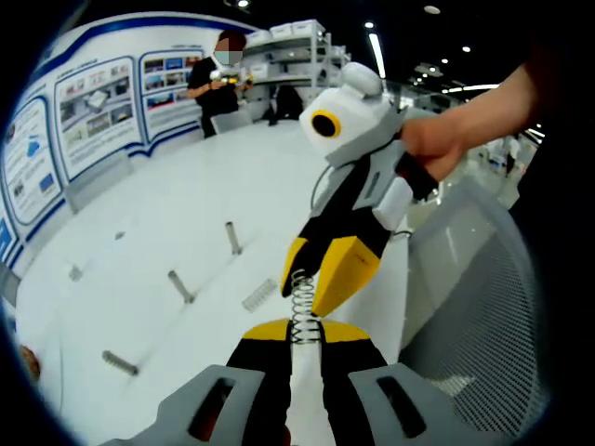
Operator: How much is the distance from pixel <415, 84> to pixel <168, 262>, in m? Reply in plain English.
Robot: From pixel <415, 84> to pixel <168, 262> it is 6.478 meters.
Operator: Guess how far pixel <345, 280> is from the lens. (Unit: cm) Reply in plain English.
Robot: The distance from the camera to pixel <345, 280> is 11.0 centimeters.
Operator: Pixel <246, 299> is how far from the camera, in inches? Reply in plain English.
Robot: Seen from the camera, pixel <246, 299> lies at a depth of 8.9 inches.
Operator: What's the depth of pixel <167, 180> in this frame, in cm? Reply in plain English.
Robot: The z-distance from the camera to pixel <167, 180> is 57.6 centimeters.
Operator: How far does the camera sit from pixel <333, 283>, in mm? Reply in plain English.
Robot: In camera coordinates, pixel <333, 283> has a depth of 108 millimeters.
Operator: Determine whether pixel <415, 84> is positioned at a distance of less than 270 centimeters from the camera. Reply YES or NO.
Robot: NO.
